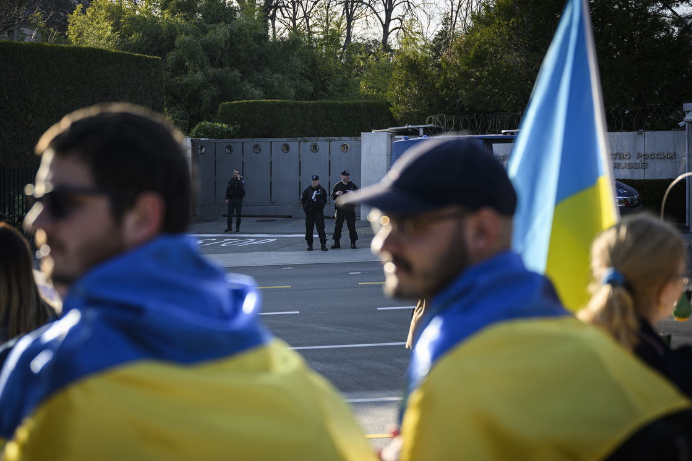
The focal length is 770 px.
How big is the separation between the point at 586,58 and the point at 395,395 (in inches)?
163

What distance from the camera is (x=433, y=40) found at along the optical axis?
103ft

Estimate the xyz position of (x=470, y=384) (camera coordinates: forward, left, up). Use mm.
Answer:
(1363, -220, -272)

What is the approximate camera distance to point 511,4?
82.1 ft

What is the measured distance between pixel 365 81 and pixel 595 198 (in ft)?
111

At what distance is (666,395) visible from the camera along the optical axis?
1.47m

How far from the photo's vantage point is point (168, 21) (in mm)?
30898

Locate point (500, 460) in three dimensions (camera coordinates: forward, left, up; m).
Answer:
(1.35, -0.27, -0.40)

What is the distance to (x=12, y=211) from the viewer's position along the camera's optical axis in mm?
16931

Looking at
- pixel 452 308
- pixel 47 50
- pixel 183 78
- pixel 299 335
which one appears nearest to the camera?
pixel 452 308

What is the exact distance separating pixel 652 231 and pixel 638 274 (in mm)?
144

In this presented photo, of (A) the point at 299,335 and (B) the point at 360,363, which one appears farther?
(A) the point at 299,335

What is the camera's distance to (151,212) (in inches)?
54.7

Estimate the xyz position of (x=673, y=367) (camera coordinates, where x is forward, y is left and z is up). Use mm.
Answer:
(2151, -904, -378)

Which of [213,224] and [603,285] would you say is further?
[213,224]

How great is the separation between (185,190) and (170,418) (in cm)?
46

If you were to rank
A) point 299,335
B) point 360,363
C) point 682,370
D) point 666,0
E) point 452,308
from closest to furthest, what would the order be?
1. point 452,308
2. point 682,370
3. point 360,363
4. point 299,335
5. point 666,0

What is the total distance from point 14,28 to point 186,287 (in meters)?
26.7

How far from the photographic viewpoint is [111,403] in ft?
3.77

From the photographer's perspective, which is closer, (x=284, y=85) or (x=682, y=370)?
(x=682, y=370)

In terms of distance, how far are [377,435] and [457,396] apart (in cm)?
447

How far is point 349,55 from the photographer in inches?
1564

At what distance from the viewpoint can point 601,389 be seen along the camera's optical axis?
1411 mm
